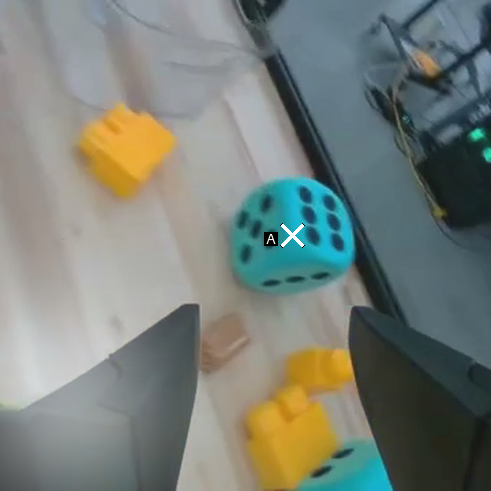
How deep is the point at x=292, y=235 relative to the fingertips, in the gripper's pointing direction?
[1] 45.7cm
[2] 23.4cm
[2] 23.4cm
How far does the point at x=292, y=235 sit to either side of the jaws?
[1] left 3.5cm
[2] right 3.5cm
[2] right 3.5cm
